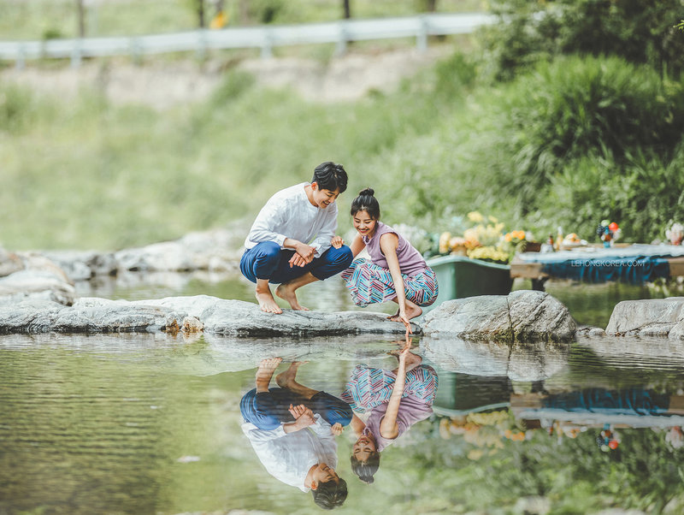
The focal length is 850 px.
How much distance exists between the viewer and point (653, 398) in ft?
14.6

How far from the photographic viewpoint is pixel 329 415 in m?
4.20

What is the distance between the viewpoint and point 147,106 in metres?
28.0

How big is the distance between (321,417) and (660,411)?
65.0 inches

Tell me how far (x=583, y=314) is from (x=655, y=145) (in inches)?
252

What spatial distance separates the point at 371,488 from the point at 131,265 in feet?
47.4

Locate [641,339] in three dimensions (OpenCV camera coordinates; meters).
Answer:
(2.35, 0.64, 6.67)

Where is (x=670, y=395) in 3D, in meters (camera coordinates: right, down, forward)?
(1.74, 0.73, 4.52)

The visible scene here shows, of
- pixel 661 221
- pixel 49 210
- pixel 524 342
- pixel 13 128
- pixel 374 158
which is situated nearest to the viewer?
pixel 524 342

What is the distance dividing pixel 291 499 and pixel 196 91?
86.1 ft

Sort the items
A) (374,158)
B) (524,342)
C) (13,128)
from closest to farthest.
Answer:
(524,342), (374,158), (13,128)

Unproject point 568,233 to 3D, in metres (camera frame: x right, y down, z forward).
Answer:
(3.20, -0.35, 12.08)

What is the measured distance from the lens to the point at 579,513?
9.43ft

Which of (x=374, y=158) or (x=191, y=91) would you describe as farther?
(x=191, y=91)

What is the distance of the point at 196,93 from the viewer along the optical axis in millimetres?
28047

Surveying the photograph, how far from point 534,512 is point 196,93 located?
26.5 metres

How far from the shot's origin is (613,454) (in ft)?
11.4

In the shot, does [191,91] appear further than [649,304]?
Yes

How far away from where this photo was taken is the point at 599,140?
13211mm

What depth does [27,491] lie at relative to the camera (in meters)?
3.06

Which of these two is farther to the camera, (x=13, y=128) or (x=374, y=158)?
(x=13, y=128)

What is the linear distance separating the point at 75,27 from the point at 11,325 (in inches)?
1683

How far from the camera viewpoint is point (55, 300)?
917 cm
